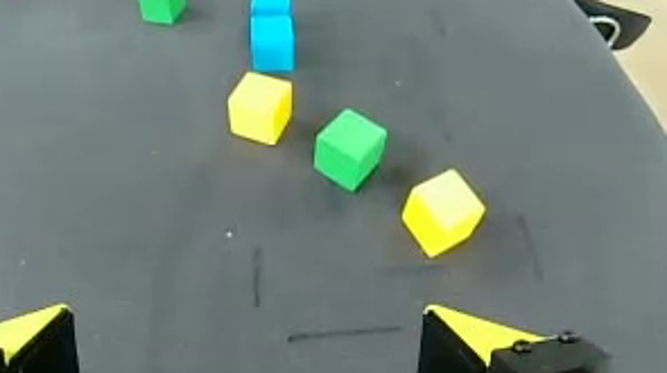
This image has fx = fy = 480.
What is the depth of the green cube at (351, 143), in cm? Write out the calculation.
True size ≈ 4.1 cm
Opposite edges: (329, 178), (368, 120)
Size in pixels = √((368 - 329)² + (178 - 120)²) = 70 px
Depth = focal length · true size / size in pixels = 480 · 4.1 / 70 = 28.1 cm
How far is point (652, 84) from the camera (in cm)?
143.9
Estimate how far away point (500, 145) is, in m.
0.299
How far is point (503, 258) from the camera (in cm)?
24.5
